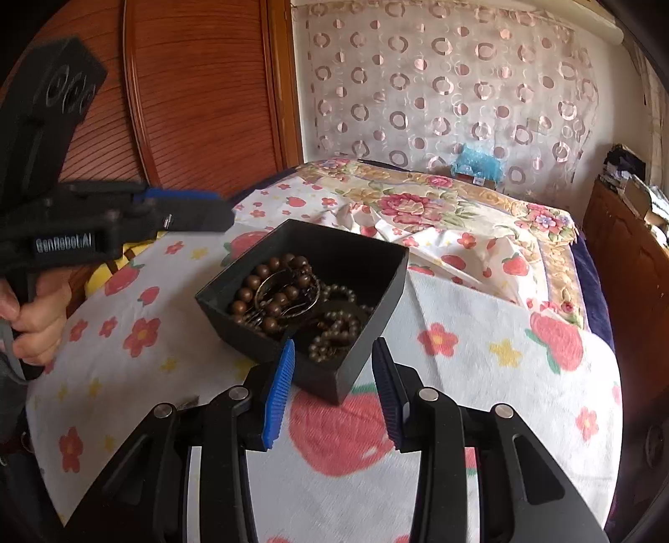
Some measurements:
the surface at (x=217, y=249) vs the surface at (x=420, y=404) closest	the surface at (x=420, y=404)
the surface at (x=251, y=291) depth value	0.223 metres
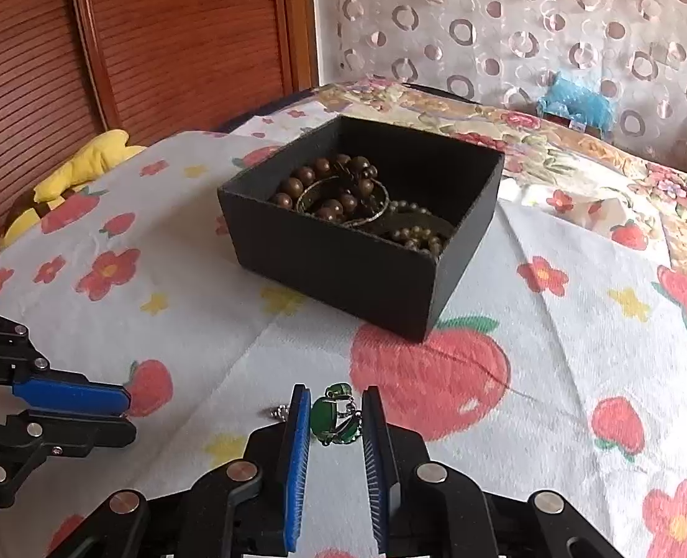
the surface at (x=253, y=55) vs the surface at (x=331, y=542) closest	the surface at (x=331, y=542)
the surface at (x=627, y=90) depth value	1.307 metres
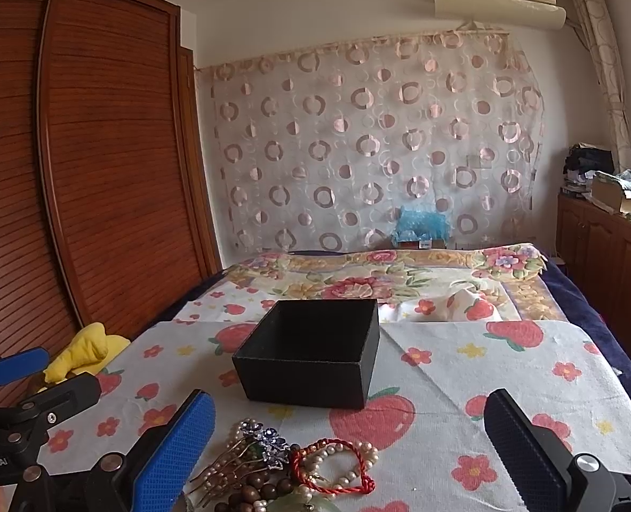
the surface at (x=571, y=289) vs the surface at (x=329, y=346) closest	the surface at (x=329, y=346)
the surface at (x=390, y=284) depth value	1.235 metres
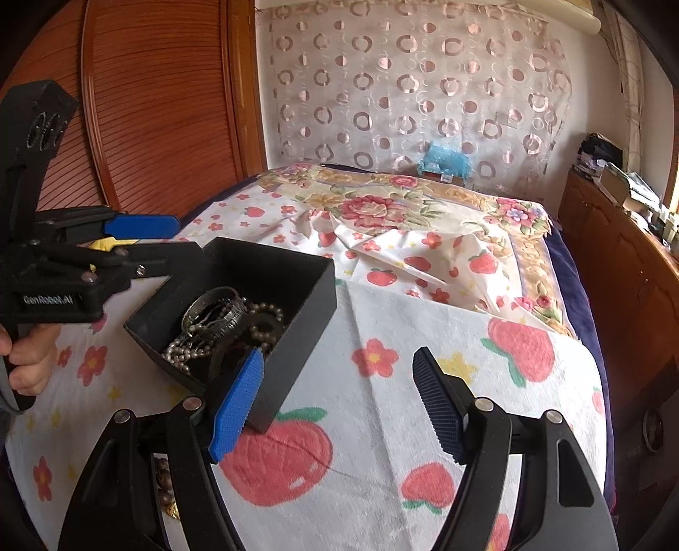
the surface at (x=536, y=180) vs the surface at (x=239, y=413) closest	the surface at (x=239, y=413)
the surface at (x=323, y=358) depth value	0.198 metres
